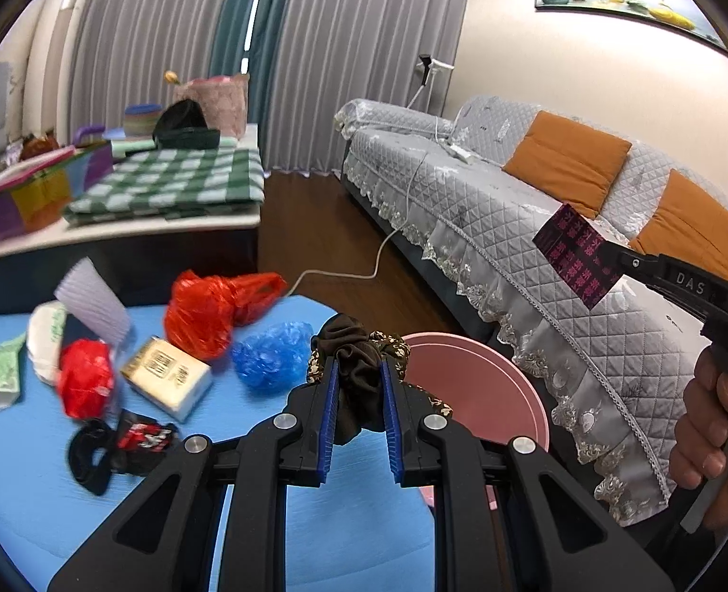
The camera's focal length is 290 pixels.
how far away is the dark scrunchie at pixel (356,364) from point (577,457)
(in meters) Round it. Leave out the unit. 0.56
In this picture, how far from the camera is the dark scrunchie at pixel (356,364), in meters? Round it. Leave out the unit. 0.12
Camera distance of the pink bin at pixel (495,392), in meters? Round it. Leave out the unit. 0.39
